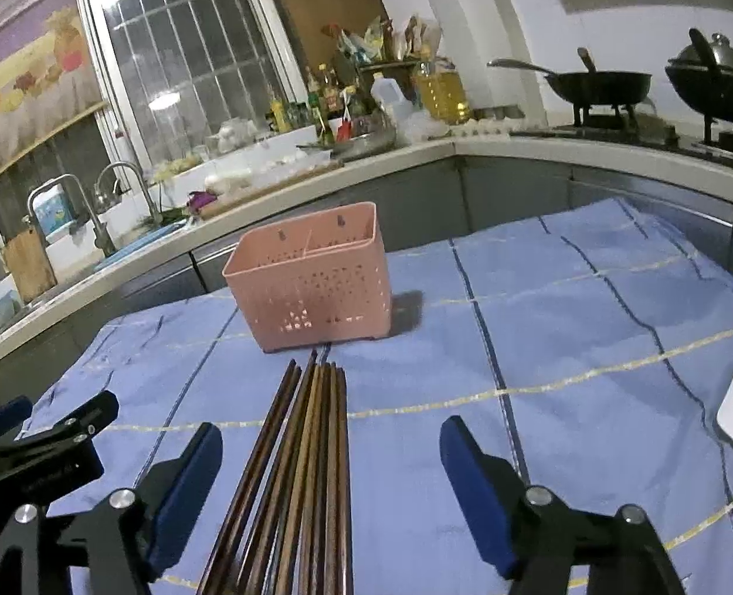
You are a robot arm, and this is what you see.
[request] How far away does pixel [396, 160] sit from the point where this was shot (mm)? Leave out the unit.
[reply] 884
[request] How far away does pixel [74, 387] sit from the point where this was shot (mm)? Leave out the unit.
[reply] 428
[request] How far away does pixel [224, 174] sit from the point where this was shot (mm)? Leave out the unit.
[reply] 1126
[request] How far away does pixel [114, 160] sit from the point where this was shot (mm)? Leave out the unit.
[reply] 1057
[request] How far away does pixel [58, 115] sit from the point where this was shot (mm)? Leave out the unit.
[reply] 876
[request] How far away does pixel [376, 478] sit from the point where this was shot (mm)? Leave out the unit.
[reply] 232
